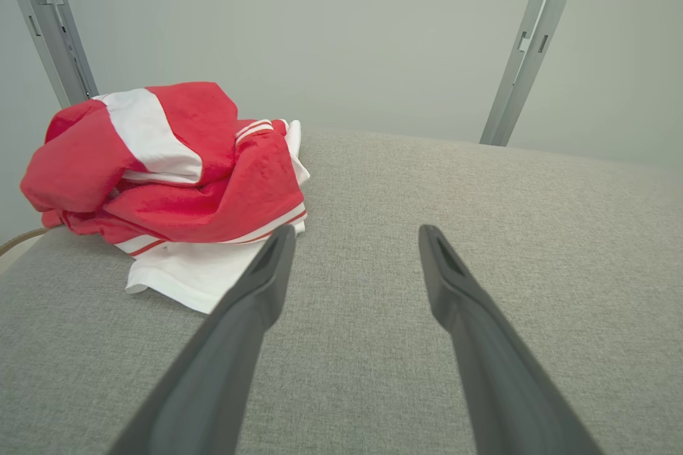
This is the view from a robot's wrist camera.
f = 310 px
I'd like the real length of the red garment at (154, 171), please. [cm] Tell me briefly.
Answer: The span of the red garment at (154, 171) along its longest direction is 19.4 centimeters.
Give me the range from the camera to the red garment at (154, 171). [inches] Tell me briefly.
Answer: The red garment at (154, 171) is at a depth of 8.6 inches.
